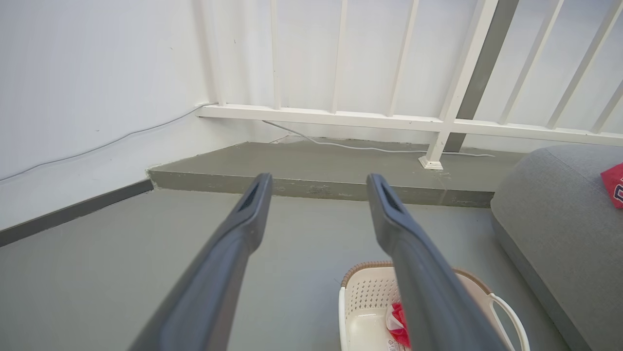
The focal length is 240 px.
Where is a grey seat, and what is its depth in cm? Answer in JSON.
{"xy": [557, 217], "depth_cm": 46.8}
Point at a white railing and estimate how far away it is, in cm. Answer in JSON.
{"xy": [444, 125], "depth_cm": 80.9}
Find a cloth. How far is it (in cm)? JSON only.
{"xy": [394, 316], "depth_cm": 48.4}
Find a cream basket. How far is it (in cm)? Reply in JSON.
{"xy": [368, 290], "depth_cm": 49.9}
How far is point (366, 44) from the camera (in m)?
0.915
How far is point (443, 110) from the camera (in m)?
0.808
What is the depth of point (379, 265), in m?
0.472
